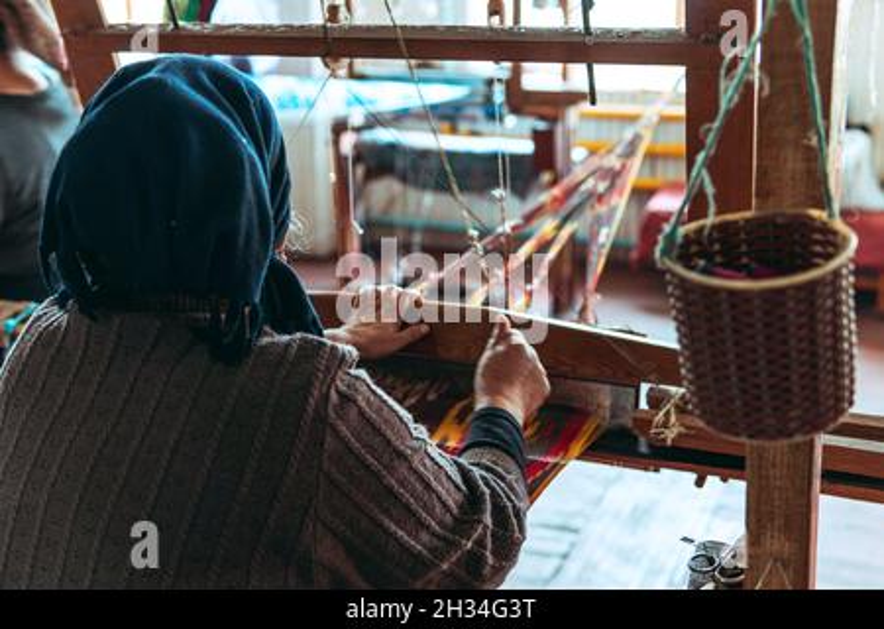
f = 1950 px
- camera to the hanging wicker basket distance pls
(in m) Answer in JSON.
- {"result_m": 1.99}
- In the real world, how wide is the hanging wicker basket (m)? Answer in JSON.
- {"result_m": 0.18}
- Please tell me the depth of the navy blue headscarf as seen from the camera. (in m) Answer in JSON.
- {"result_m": 2.27}
